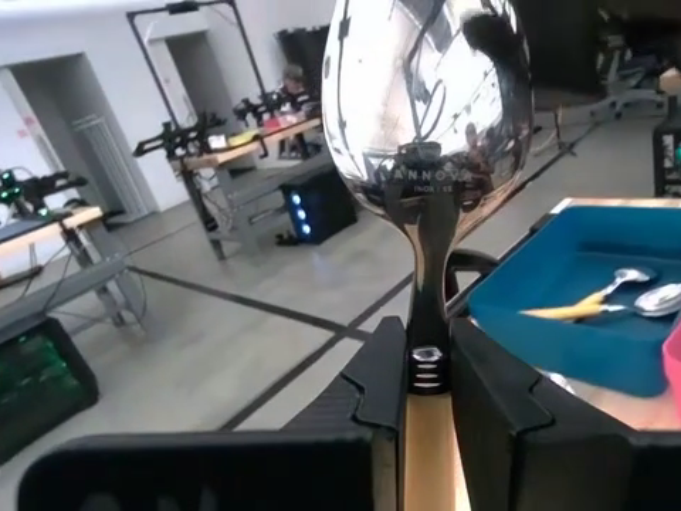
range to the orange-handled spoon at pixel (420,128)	0.09 m.
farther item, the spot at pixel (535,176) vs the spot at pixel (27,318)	The spot at pixel (535,176).
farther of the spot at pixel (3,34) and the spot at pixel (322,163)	The spot at pixel (3,34).
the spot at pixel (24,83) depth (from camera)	5.56 m.
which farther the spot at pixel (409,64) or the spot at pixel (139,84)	The spot at pixel (139,84).
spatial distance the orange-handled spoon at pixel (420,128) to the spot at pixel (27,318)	2.71 m.
